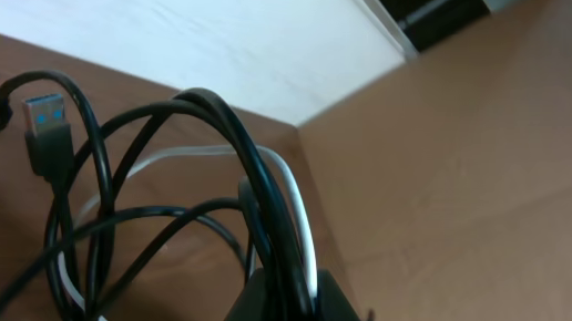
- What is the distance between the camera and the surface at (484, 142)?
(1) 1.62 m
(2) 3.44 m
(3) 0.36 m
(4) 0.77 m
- (4)
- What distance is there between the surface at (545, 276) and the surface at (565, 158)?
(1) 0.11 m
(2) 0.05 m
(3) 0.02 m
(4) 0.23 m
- (4)
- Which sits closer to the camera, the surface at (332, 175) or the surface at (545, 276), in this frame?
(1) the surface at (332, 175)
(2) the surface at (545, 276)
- (2)
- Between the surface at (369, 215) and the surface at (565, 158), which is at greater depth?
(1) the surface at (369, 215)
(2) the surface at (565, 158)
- (1)
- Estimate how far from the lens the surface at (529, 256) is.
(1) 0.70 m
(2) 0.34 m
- (1)
